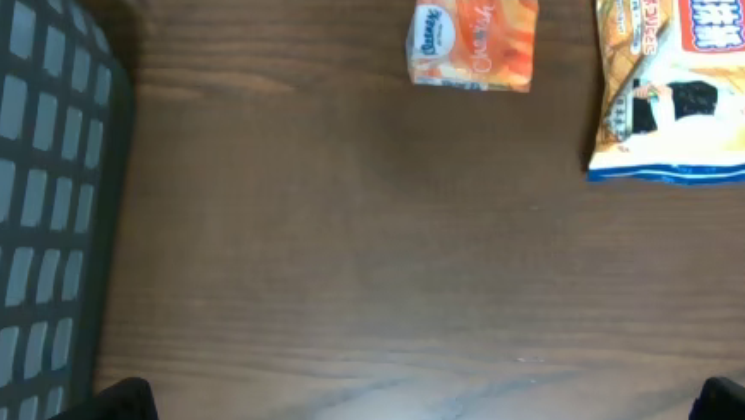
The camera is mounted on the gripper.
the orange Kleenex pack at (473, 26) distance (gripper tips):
27.3 centimetres
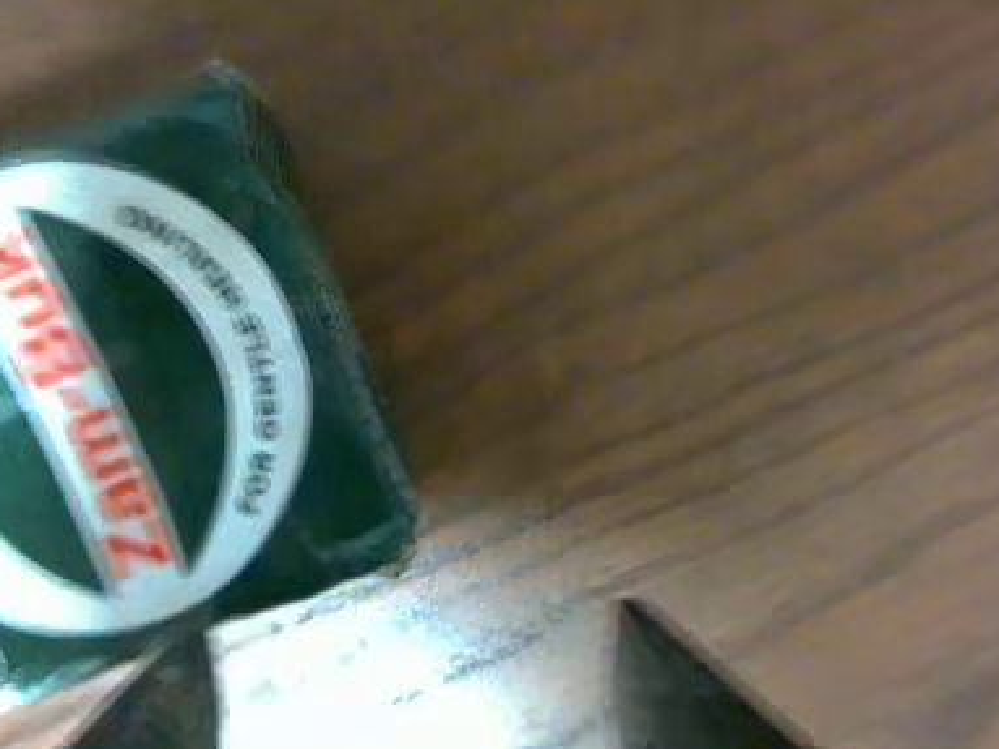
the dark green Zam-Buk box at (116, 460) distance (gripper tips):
4.1 centimetres
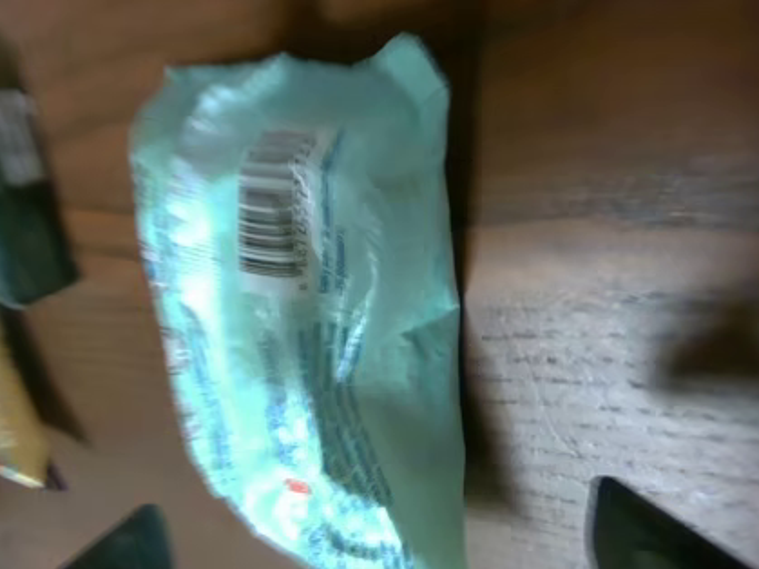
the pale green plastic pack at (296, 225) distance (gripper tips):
5.1 centimetres
